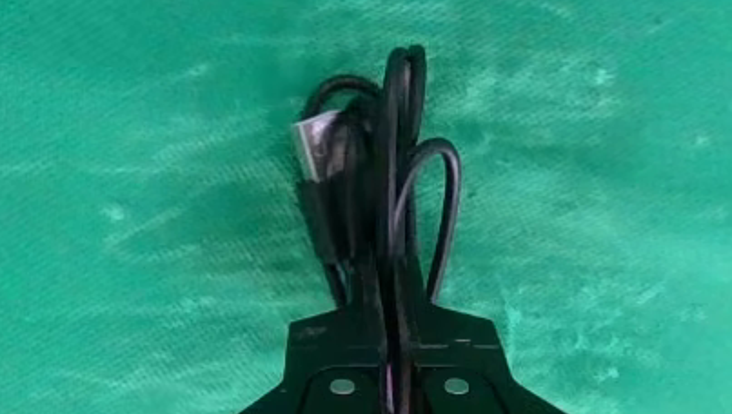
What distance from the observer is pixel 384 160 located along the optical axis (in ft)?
0.50

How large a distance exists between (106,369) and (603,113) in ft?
0.41

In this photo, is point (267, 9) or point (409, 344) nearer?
point (409, 344)

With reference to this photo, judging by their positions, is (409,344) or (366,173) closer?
(409,344)

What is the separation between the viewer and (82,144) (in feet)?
0.54

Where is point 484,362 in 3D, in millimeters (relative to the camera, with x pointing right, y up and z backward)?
(18, -24, -124)

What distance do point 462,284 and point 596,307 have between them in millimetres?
34

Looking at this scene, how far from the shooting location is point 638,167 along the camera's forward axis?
184 mm

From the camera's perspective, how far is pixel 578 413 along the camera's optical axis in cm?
19.3

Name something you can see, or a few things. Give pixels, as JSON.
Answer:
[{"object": "thin cable", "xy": [373, 189]}]

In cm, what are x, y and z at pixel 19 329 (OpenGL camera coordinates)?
(-7.6, -2.7, -16.9)

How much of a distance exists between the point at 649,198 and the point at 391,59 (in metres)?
0.07

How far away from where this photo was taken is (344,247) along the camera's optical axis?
6.13 inches

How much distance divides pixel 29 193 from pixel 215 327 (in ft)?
0.16

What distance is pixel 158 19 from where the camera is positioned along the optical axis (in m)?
0.16

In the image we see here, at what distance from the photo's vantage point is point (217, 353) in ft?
0.58

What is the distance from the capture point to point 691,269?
19.1cm
